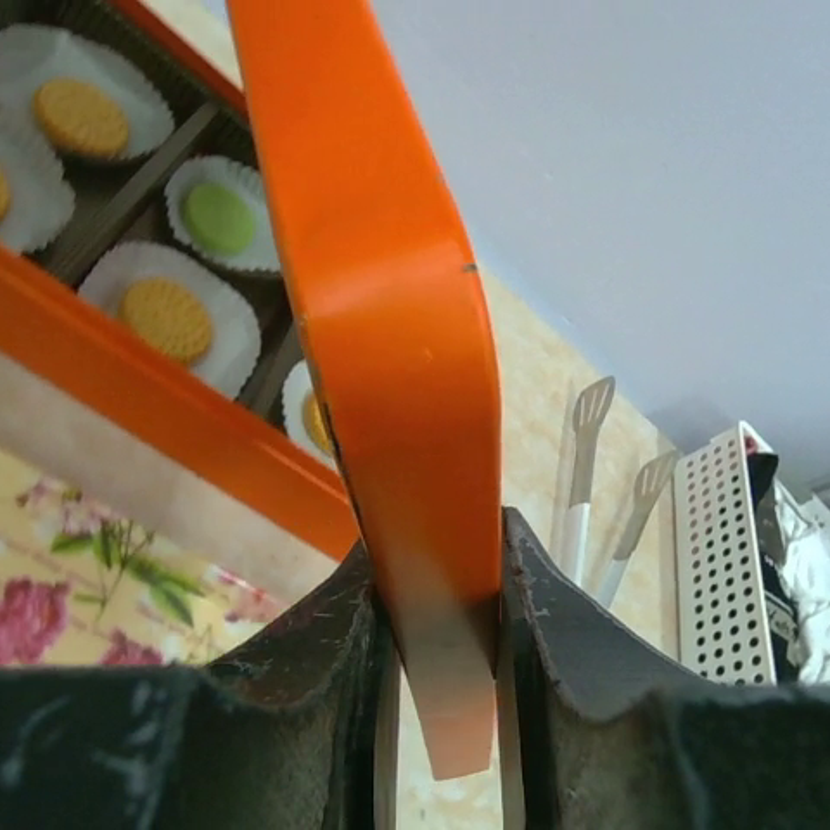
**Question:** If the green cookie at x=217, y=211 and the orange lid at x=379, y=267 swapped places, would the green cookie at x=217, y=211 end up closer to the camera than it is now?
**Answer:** yes

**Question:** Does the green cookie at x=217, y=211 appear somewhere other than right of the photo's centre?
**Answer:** yes

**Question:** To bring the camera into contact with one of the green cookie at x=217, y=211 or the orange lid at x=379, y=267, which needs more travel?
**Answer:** the green cookie

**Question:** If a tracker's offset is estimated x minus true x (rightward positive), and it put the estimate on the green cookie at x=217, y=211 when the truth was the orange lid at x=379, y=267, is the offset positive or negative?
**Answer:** negative

